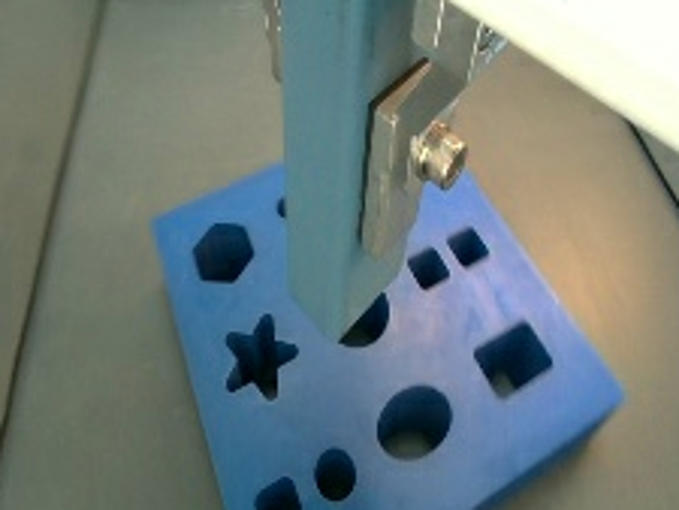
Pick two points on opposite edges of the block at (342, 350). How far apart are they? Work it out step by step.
Real size ≈ 22.6 cm
Edges: (208, 446), (509, 234)
Apparent size = √((509 - 208)² + (446 - 234)²) = 368 px
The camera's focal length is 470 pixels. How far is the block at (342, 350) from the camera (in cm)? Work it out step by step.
Depth = focal length × real size / apparent size = 470 × 22.6 / 368 = 28.9 cm
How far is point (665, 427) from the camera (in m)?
0.317
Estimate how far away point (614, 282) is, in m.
0.372
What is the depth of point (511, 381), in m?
0.330
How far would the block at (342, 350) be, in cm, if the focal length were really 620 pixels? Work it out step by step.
Depth = focal length × real size / apparent size = 620 × 22.6 / 368 = 38.1 cm
